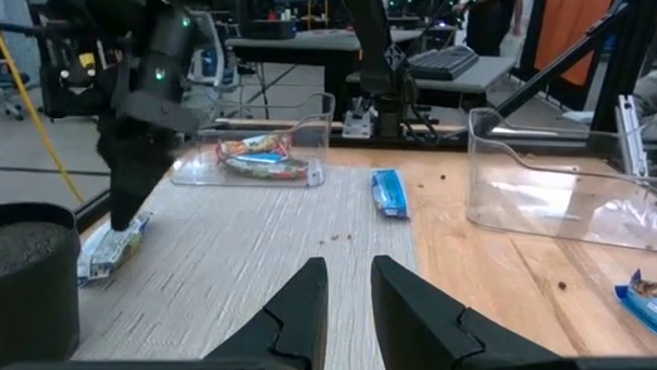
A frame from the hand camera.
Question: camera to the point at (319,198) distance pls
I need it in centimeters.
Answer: Roughly 54.9 centimeters.

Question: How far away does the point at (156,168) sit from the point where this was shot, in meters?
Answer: Roughly 0.351 meters.

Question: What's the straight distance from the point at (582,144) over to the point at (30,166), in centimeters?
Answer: Roughly 326.1 centimeters.

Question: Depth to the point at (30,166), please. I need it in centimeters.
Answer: Roughly 276.1 centimeters.

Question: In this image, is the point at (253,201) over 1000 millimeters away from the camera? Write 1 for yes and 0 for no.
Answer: 0

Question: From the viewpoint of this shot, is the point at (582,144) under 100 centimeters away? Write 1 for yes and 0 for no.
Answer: 1

